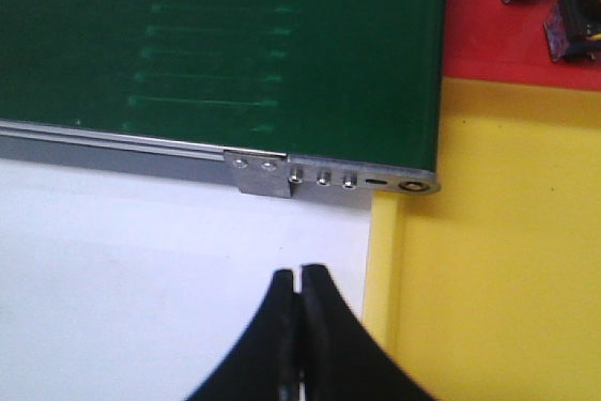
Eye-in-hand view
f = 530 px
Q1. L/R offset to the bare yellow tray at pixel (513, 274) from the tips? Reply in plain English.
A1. Best guess: 12.4 centimetres right.

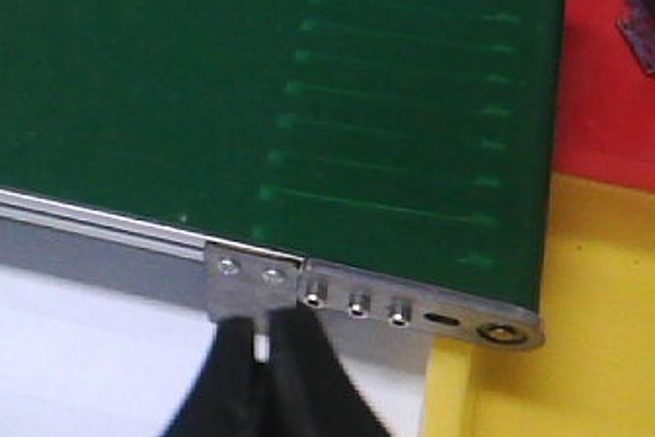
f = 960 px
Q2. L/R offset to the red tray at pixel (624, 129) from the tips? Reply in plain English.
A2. Best guess: 15.5 centimetres right.

